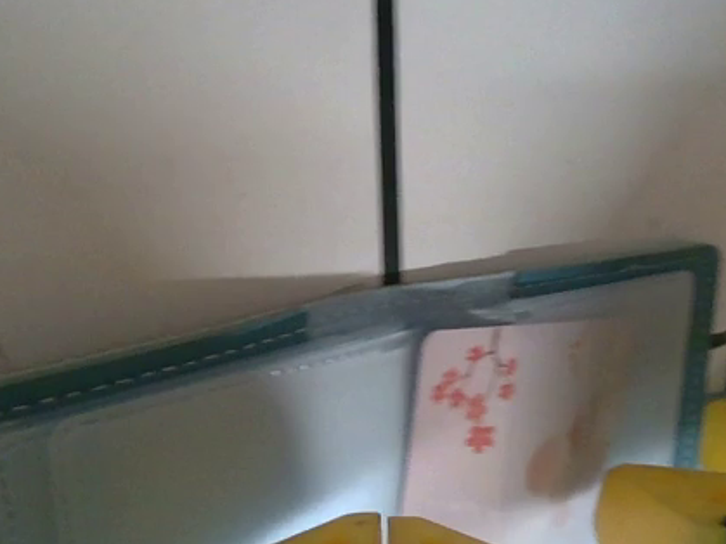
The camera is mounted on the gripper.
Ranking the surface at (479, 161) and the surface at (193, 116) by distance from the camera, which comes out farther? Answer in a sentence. The surface at (479, 161) is the more distant one.
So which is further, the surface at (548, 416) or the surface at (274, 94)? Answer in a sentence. That's the surface at (548, 416).
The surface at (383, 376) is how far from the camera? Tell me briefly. Approximately 11.6 cm.
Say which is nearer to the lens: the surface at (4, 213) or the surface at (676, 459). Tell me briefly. The surface at (4, 213), by the look of it.
